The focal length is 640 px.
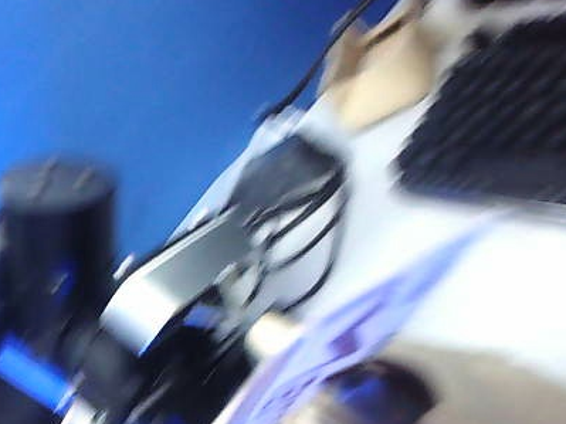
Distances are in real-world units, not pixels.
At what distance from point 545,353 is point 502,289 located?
0.051m

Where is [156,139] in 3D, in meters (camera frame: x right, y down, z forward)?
(-0.122, -0.070, 0.617)

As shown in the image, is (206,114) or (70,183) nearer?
(70,183)

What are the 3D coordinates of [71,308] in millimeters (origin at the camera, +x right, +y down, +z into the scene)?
(-109, 50, 324)

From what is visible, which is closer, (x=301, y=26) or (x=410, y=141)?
(x=410, y=141)

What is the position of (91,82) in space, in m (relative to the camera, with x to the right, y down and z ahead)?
(-0.174, -0.118, 0.577)

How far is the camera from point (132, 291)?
244mm

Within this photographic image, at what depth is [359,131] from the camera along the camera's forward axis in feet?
1.958

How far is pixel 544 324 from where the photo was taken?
345mm

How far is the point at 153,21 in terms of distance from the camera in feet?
1.943

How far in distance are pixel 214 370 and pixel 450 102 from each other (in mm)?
271

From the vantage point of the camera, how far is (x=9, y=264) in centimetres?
31.7

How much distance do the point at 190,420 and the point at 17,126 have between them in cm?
37.3

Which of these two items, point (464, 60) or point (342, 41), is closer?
point (464, 60)

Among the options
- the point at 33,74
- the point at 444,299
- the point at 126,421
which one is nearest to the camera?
the point at 126,421

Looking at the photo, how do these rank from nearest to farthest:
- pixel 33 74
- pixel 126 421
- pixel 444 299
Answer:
pixel 126 421
pixel 444 299
pixel 33 74

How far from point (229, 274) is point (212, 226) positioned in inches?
0.95

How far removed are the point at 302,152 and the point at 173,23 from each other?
181mm

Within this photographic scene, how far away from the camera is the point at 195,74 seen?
2.039ft

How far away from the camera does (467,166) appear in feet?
1.352

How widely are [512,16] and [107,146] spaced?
1.169 ft

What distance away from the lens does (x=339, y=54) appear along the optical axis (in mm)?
623

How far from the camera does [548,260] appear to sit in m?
0.369
